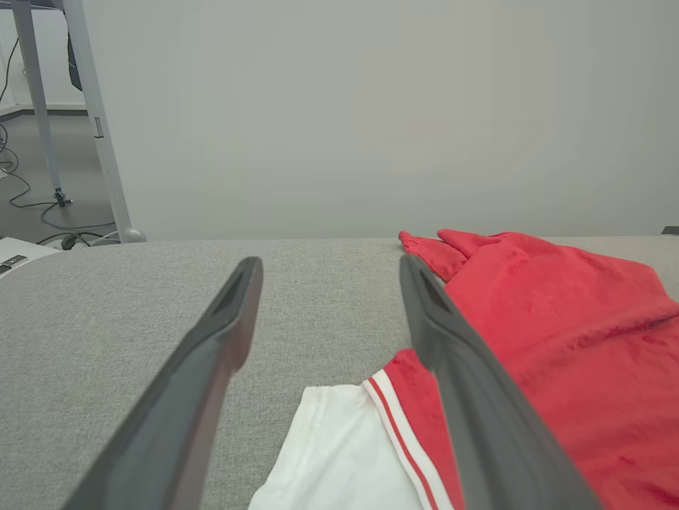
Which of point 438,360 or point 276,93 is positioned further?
point 276,93

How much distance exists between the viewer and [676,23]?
0.52 m

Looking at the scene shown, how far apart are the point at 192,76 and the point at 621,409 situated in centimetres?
61.3

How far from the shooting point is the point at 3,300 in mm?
288

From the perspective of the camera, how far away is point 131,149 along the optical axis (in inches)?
21.18

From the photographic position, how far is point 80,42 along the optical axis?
459 mm

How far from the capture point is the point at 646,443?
0.22 m

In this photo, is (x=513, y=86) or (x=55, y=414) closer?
(x=55, y=414)

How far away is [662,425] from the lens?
22.6 centimetres

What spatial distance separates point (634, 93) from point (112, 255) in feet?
2.67

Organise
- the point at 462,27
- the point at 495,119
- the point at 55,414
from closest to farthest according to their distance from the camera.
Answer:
the point at 55,414
the point at 462,27
the point at 495,119

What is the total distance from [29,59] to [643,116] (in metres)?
1.54

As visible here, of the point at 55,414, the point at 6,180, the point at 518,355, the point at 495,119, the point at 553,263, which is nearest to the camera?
the point at 55,414

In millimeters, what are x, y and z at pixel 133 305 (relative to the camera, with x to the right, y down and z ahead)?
(-177, 44, 287)

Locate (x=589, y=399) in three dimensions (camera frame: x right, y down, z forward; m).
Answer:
(0.175, 0.102, 0.250)

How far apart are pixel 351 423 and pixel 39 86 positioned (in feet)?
4.55

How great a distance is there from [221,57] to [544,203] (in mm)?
616

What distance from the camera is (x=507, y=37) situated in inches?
20.22

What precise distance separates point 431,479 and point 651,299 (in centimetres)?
28.0

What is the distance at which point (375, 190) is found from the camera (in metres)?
0.61

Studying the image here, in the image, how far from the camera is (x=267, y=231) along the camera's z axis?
2.077ft

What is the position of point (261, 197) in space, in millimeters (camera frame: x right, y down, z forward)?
(-137, -101, 600)

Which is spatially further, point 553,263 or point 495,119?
point 495,119
